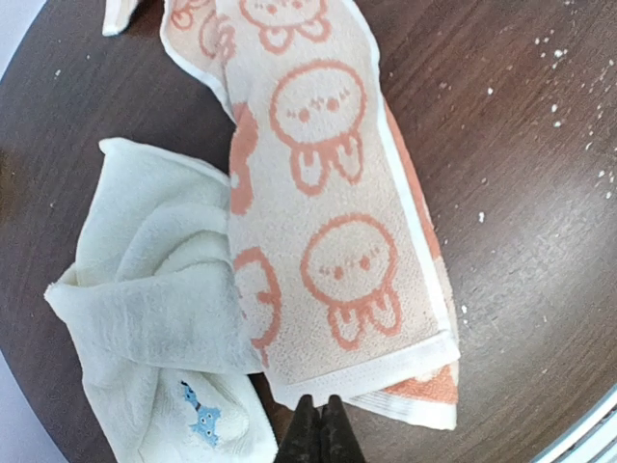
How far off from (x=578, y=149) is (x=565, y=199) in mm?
32

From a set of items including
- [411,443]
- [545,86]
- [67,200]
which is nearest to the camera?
[545,86]

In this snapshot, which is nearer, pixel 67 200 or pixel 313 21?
pixel 313 21

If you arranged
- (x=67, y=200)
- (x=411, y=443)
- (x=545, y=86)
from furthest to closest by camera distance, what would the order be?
(x=67, y=200)
(x=411, y=443)
(x=545, y=86)

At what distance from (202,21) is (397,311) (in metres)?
0.231

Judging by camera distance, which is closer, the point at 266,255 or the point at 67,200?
the point at 266,255

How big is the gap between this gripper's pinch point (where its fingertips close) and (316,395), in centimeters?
6.1

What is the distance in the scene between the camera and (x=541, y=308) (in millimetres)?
150

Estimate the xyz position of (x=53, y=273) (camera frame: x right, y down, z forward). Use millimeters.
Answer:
(-249, 30, 237)

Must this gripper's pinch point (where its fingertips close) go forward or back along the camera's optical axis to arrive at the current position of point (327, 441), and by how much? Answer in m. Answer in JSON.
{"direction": "back", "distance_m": 0.023}

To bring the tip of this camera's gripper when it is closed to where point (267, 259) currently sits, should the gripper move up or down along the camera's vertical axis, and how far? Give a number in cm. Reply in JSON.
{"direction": "up", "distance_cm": 4.4}

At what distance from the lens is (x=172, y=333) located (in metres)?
0.180

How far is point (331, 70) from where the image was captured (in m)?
0.143

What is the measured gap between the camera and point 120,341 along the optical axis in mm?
180

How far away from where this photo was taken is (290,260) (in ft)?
0.501

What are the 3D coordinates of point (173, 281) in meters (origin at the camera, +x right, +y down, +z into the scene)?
(-0.083, 0.023, 0.175)

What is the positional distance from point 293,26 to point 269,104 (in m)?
0.048

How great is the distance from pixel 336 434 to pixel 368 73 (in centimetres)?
15.2

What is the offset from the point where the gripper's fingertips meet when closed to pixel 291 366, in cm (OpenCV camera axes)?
(-1.3, 0.8, 5.8)

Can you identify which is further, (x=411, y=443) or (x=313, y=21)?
(x=411, y=443)

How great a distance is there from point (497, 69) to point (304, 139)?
0.397 ft

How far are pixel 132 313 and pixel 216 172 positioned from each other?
0.334 feet

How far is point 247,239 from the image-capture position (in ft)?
0.494

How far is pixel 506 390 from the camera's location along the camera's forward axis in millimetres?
156

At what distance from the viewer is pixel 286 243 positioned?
0.152 metres

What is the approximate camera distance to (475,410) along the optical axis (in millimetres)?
161

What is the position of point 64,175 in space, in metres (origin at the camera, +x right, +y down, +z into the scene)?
(-0.227, -0.059, 0.227)
